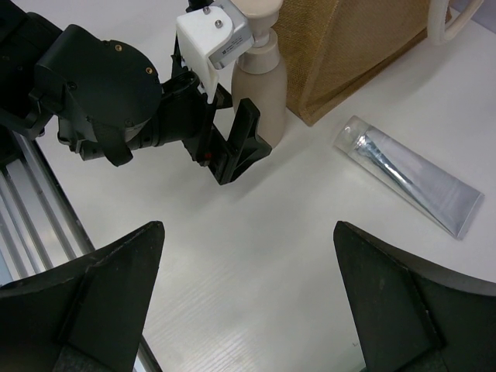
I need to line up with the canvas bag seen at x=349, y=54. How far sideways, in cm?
Right 12.8cm
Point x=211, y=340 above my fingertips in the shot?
No
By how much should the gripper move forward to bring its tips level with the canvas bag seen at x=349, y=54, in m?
Roughly 0.297m
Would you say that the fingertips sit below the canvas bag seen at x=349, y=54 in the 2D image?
Yes
